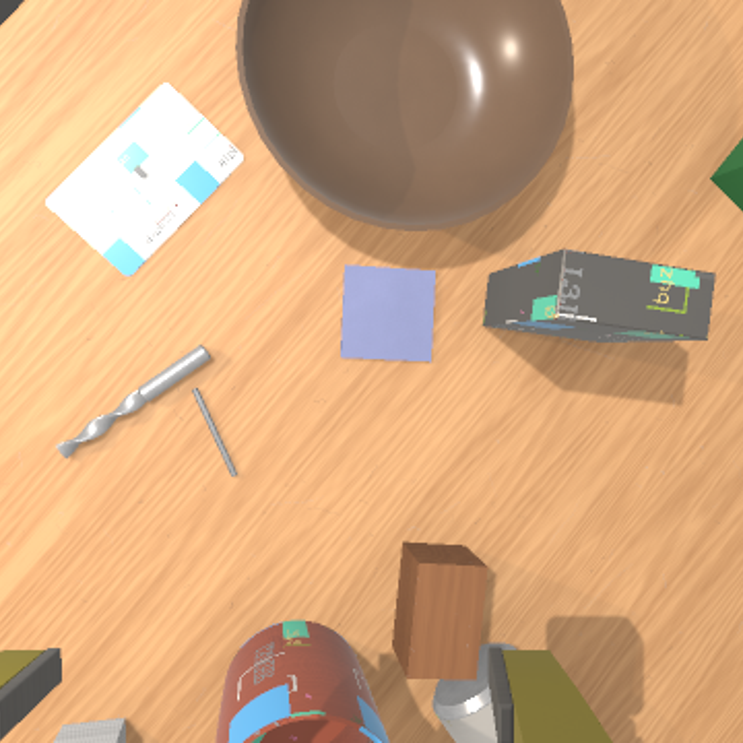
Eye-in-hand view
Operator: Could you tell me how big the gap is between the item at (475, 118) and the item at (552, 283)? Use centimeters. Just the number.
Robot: 2.8
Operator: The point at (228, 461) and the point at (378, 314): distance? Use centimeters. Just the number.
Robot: 10.9
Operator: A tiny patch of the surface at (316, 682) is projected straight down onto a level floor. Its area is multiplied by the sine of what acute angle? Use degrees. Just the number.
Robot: 0
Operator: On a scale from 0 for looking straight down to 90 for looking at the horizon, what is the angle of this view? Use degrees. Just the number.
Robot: 8
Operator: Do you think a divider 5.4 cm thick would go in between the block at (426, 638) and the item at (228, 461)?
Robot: yes
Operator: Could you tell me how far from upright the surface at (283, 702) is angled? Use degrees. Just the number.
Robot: 0
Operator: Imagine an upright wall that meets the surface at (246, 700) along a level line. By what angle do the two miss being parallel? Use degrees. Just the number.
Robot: 1
